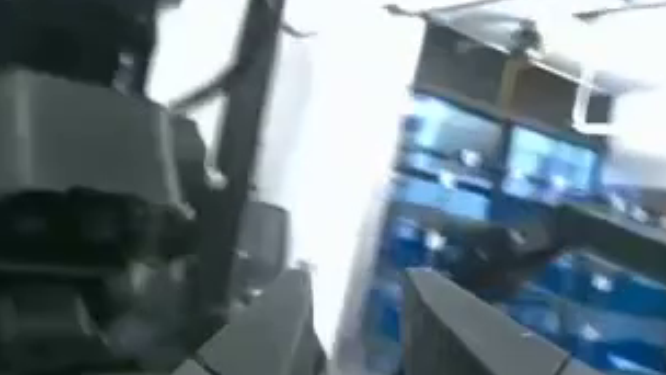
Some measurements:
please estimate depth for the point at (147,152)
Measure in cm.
Looking through the camera, the point at (147,152) is about 18.1 cm away.
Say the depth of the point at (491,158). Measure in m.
The camera sees the point at (491,158) at a depth of 5.179 m.
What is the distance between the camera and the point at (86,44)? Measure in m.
The estimated depth of the point at (86,44) from the camera is 0.212 m.
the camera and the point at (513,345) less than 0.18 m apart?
yes
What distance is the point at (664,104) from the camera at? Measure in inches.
In this image, the depth of the point at (664,104) is roughly 198.4 in.
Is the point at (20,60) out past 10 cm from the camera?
yes
